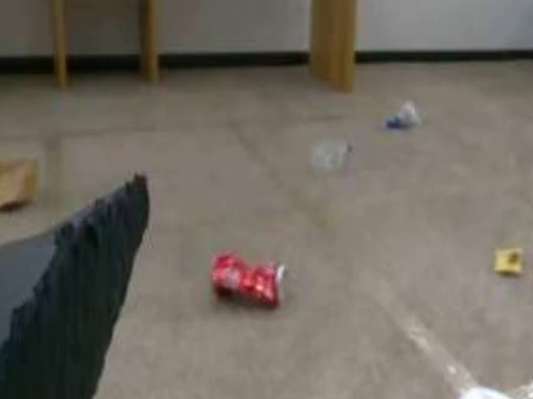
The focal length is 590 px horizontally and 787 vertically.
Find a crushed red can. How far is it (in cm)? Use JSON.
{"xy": [243, 282], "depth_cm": 103.5}
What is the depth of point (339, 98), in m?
2.309
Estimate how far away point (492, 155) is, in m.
1.892
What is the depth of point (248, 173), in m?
1.579
